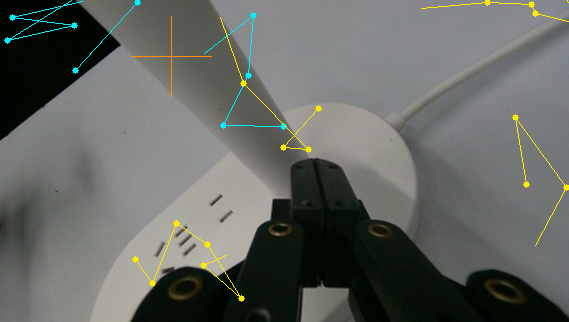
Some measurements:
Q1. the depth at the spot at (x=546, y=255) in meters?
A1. ~0.114 m

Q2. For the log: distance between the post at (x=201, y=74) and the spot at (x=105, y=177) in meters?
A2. ~0.235 m

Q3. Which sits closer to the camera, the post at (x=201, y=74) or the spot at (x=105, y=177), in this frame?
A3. the post at (x=201, y=74)

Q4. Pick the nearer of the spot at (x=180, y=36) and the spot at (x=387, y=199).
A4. the spot at (x=180, y=36)

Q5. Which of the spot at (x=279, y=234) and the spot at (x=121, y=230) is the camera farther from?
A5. the spot at (x=121, y=230)

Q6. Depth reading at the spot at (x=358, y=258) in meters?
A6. ~0.065 m

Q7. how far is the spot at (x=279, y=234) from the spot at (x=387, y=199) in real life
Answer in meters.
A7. ~0.067 m

